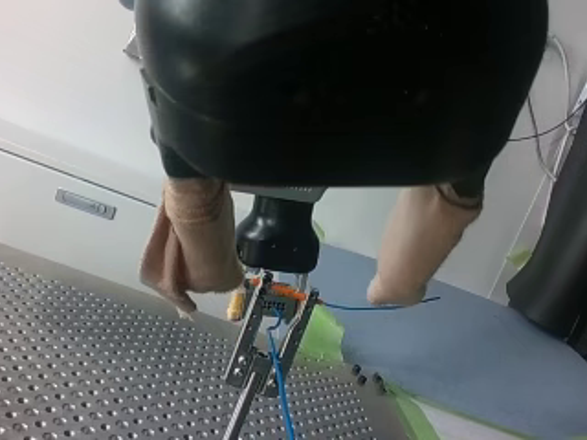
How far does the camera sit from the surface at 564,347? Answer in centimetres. 114.3
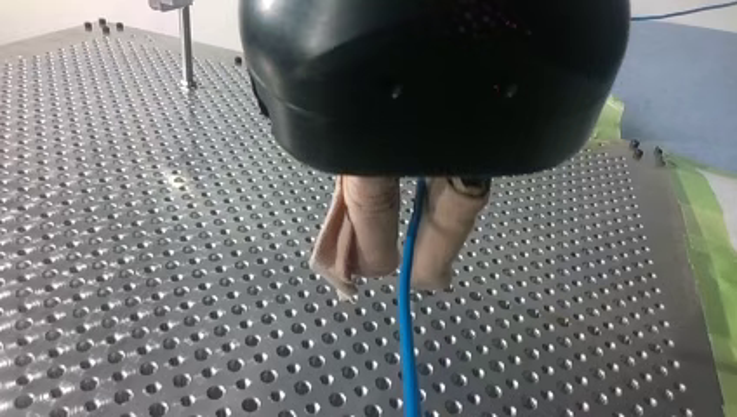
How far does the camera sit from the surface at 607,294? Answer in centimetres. 39.1
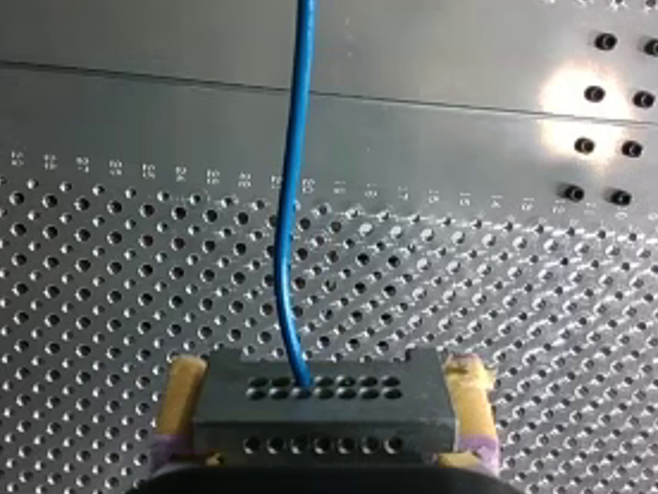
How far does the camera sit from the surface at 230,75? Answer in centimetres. 43.3
